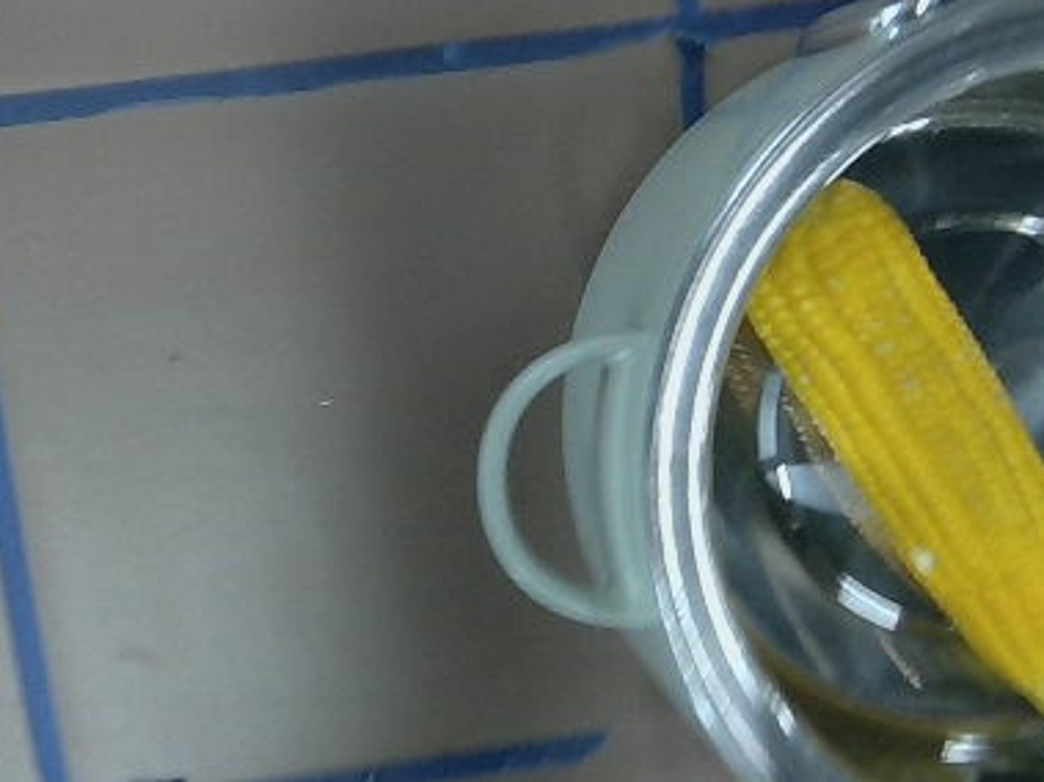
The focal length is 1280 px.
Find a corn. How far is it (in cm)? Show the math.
Pixel: (860, 329)
Endpoints: (879, 525), (1029, 434)
Span in the image = √((1029 − 879)² + (525 − 434)²) = 175 px
Physical span ≈ 4.7 cm
Depth = focal length × physical span ÷ span in the image = 1280 × 4.7 ÷ 175 = 34.4 cm
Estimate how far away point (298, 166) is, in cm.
41.8
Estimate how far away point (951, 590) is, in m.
0.35
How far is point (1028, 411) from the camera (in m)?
0.40
